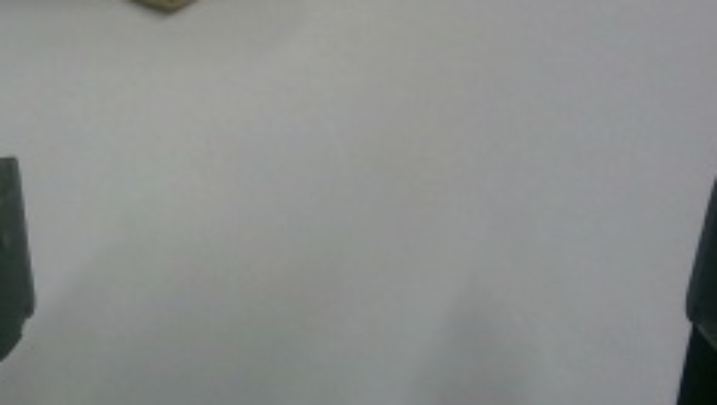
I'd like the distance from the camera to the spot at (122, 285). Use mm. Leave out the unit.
166
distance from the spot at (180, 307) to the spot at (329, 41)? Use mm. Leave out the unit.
108
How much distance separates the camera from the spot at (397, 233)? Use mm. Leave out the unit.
184
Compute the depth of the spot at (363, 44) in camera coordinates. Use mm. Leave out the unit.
228
